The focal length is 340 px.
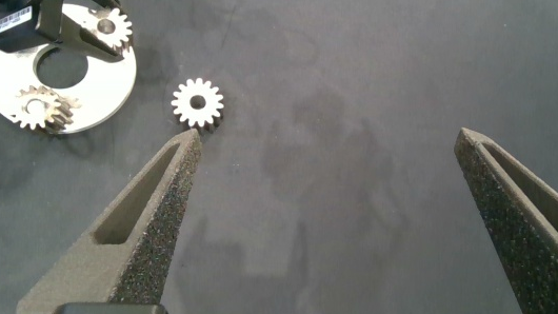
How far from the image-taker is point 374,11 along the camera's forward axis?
0.43m

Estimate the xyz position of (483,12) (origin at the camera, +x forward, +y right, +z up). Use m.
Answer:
(0.457, 0.285, 0.202)

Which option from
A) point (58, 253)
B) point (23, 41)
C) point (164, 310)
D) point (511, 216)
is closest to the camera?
point (164, 310)

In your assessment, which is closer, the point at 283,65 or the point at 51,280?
the point at 51,280

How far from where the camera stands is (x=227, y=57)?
38.9 centimetres

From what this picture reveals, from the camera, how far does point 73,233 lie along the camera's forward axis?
1.086 ft

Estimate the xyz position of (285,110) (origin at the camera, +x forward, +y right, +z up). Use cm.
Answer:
(38.6, 0.8, 5.3)

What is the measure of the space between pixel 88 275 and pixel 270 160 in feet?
0.99

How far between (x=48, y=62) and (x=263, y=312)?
1.096 ft

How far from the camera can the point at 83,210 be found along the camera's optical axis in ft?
1.10

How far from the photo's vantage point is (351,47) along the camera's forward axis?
414 millimetres

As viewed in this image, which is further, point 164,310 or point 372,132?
point 372,132

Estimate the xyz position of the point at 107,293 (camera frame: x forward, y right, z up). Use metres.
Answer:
(0.067, -0.033, -0.026)

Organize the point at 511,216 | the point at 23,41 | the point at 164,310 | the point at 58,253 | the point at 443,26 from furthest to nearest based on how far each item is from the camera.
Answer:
1. the point at 443,26
2. the point at 58,253
3. the point at 23,41
4. the point at 511,216
5. the point at 164,310

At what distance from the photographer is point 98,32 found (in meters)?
0.35

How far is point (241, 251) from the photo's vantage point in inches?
13.73

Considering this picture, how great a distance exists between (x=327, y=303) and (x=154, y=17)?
1.189 feet

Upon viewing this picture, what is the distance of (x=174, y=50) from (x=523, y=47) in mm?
463

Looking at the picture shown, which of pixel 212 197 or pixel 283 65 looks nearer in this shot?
pixel 212 197

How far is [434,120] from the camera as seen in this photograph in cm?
41.0

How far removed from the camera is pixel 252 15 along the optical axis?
40.4 cm

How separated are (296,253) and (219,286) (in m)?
0.08

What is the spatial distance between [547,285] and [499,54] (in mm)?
473
